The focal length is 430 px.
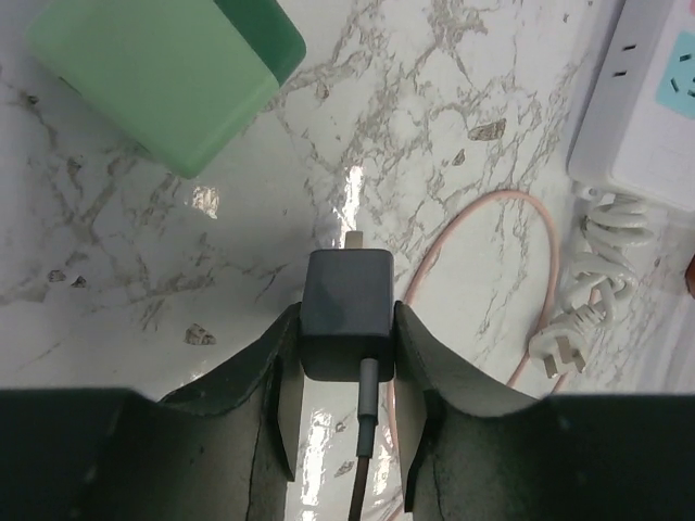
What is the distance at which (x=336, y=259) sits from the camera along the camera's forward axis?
0.14 m

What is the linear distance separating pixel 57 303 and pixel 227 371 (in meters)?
0.06

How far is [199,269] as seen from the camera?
0.425ft

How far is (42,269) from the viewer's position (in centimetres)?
10.6

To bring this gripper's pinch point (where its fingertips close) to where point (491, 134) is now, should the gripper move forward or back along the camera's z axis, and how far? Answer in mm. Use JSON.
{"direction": "forward", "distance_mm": 44}

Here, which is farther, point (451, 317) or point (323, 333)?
point (451, 317)

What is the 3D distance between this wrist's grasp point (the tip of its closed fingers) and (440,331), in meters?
0.08

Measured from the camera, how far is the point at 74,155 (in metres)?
0.10

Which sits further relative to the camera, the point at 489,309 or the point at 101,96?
the point at 489,309

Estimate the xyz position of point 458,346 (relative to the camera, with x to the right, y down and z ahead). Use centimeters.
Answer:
(5.5, 4.5, 22.4)

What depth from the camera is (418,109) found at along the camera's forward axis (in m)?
0.16

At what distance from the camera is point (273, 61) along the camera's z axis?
0.331ft

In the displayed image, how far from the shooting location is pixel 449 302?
8.20 inches

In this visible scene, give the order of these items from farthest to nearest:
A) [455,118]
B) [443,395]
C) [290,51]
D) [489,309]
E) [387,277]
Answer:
[489,309] → [455,118] → [387,277] → [290,51] → [443,395]

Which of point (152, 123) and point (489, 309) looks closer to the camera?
point (152, 123)

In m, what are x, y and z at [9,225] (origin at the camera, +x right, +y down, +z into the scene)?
(-0.081, -0.009, 0.099)

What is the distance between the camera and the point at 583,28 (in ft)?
0.70

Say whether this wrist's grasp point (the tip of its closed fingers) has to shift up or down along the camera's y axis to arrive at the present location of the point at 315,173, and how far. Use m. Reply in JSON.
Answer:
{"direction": "up", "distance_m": 0.049}

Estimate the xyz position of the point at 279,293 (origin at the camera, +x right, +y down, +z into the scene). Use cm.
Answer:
(-2.6, 1.1, 14.9)

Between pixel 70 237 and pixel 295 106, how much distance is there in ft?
0.24

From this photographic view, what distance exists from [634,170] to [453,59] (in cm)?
12.4

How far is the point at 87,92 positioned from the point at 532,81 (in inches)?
7.43

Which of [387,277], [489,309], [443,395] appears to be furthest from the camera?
[489,309]

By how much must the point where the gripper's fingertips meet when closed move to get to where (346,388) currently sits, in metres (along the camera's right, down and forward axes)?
(-0.001, 0.036, 0.033)

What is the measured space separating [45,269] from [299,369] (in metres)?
0.07

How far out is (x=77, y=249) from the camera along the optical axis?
109 millimetres

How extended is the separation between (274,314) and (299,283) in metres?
0.01
